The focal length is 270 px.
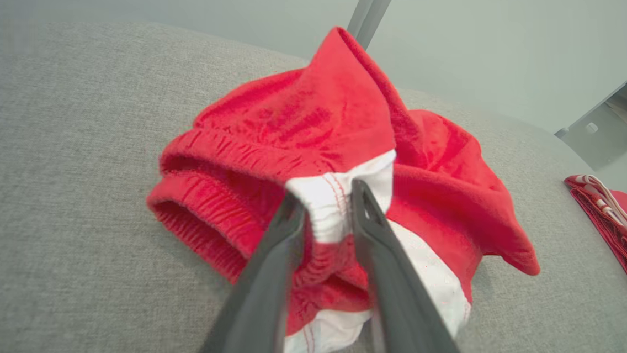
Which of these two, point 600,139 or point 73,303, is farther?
point 600,139

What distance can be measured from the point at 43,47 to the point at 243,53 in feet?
0.532

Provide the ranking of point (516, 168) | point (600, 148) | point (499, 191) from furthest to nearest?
1. point (600, 148)
2. point (516, 168)
3. point (499, 191)

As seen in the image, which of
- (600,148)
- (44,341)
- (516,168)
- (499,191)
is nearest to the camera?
(44,341)

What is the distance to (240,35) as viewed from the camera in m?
0.575

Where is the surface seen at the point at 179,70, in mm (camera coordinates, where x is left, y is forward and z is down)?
(112, 226, -89)

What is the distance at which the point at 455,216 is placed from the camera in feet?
0.540

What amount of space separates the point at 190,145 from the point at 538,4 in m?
0.875

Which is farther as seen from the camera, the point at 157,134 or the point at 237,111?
the point at 157,134

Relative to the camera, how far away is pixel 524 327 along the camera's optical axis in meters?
0.183

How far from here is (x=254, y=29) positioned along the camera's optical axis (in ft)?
1.872

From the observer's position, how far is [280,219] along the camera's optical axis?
0.082 metres

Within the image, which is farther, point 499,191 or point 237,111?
point 499,191

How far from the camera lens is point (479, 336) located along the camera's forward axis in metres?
0.167

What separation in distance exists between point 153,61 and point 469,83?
2.730 ft

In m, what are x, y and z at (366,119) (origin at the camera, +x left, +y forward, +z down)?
(-0.023, 0.114, -0.025)

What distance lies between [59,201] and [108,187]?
0.022 meters

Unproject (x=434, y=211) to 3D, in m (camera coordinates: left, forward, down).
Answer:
(-0.075, 0.164, 0.021)

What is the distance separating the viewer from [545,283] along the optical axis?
0.216m

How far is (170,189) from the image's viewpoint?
0.111 m

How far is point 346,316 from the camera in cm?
13.0

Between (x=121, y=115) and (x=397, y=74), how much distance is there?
0.691 meters

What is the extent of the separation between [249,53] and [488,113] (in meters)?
0.395
